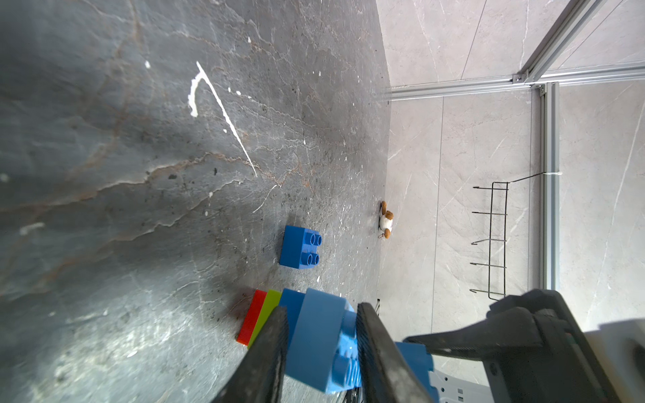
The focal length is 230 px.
> How far ahead, along the approach direction, is the small blue square lego near (301, 242) from the gripper fingers, in centimeters?
about 9 cm
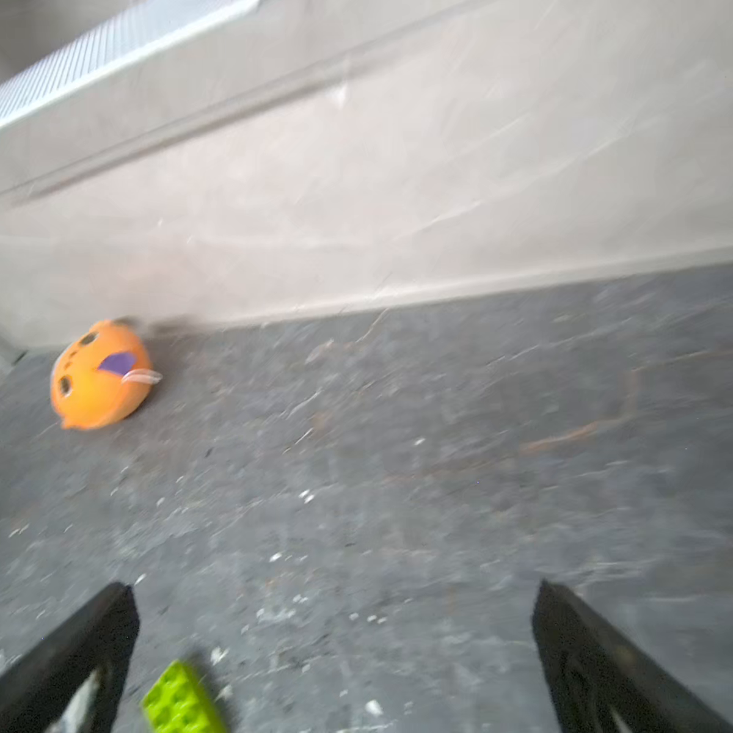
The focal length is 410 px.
> How far ahead, along the approach direction, is the lime-green lego brick near (177, 706) from the gripper fingers, in centimeters?
about 9 cm
